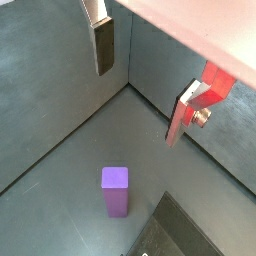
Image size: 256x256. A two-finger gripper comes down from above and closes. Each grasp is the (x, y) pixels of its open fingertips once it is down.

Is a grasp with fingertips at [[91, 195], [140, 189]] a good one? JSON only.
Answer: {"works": true}

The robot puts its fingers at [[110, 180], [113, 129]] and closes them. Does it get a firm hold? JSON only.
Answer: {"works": false, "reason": "finger_hits_object"}

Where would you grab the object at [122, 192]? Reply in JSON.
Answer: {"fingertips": [[89, 210], [140, 171]]}

